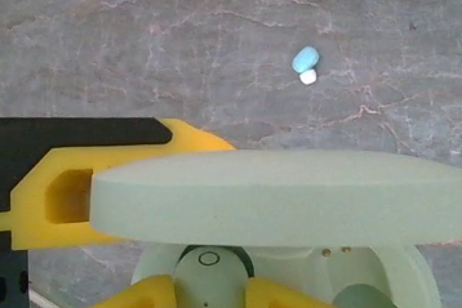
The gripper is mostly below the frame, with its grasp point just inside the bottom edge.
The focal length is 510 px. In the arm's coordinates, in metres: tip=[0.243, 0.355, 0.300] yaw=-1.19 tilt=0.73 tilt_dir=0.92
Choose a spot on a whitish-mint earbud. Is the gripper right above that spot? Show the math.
Whitish-mint earbud: at (216, 304)
Where the gripper would land: (216, 303)
Offset right in the picture ≈ 0.003 m
Offset up in the picture ≈ 0.001 m
Picture right, in the arm's axes = (cos(yaw), sin(yaw)) = (cos(-1.19), sin(-1.19)) = (0.372, -0.928)
Picture up, in the arm's axes = (-sin(yaw), cos(yaw)) = (0.928, 0.372)
Move = offset right * picture right + offset up * picture up = 0.003 * (0.372, -0.928) + 0.001 * (0.928, 0.372) = (0.002, -0.002) m
Goal = tip + move = (0.243, 0.355) + (0.002, -0.002) = (0.245, 0.353) m
Length of the move = sqrt(0.002^2 + (-0.002)^2) = 0.003 m
Lined up (within 0.02 m)? 0.003 < 0.02, so yes
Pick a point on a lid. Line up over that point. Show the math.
Lid: at (280, 197)
Where the gripper would land: (216, 303)
Offset right in the picture ≈ 0.021 m
Offset up in the picture ≈ 0.020 m
Picture right, in the arm's axes = (cos(yaw), sin(yaw)) = (cos(-1.19), sin(-1.19)) = (0.372, -0.928)
Picture up, in the arm's axes = (-sin(yaw), cos(yaw)) = (0.928, 0.372)
Move = offset right * picture right + offset up * picture up = 0.021 * (0.372, -0.928) + 0.020 * (0.928, 0.372) = (0.026, -0.012) m
Goal = tip + move = (0.243, 0.355) + (0.026, -0.012) = (0.269, 0.343) m
Length of the move = sqrt(0.026^2 + (-0.012)^2) = 0.029 m
Lined up already (within 0.02 m)? 0.029 >= 0.02, so no
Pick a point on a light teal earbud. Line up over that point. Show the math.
Light teal earbud: at (306, 62)
Where the gripper would land: (216, 303)
Offset right in the picture ≈ -0.050 m (as if seen from straight overhead; perspective puts the point's pixel right of the landing spot)
Offset up in the picture ≈ 0.116 m
Picture right, in the arm's axes = (cos(yaw), sin(yaw)) = (cos(-1.19), sin(-1.19)) = (0.372, -0.928)
Picture up, in the arm's axes = (-sin(yaw), cos(yaw)) = (0.928, 0.372)
Move = offset right * picture right + offset up * picture up = -0.050 * (0.372, -0.928) + 0.116 * (0.928, 0.372) = (0.089, 0.090) m
Goal = tip + move = (0.243, 0.355) + (0.089, 0.090) = (0.332, 0.445) m
Length of the move = sqrt(0.089^2 + 0.090^2) = 0.127 m
Lined up already (within 0.02 m)? 0.127 >= 0.02, so no
